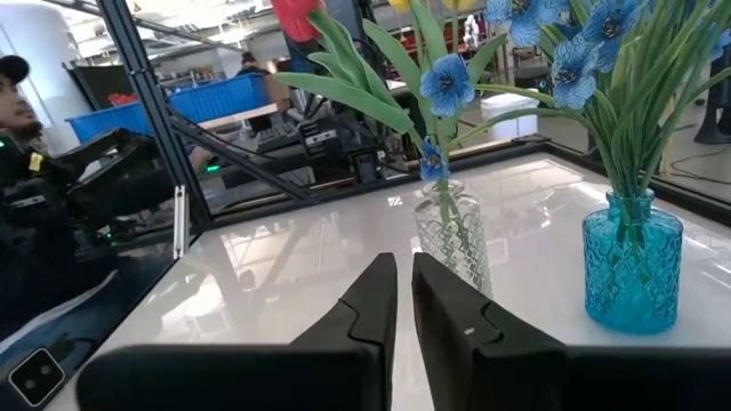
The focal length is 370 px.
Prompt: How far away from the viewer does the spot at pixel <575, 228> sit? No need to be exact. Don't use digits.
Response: forty-two centimetres

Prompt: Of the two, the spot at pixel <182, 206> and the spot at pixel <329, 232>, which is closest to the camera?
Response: the spot at pixel <329, 232>

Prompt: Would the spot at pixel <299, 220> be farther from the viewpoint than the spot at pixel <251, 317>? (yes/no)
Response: yes

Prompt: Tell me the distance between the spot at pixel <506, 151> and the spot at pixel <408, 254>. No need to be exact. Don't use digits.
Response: thirty-seven centimetres

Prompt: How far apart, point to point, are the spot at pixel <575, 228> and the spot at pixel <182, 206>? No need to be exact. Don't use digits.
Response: sixty-six centimetres

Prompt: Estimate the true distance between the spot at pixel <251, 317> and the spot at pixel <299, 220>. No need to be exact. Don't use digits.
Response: twenty-four centimetres

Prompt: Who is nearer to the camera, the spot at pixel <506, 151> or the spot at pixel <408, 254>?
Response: the spot at pixel <408, 254>

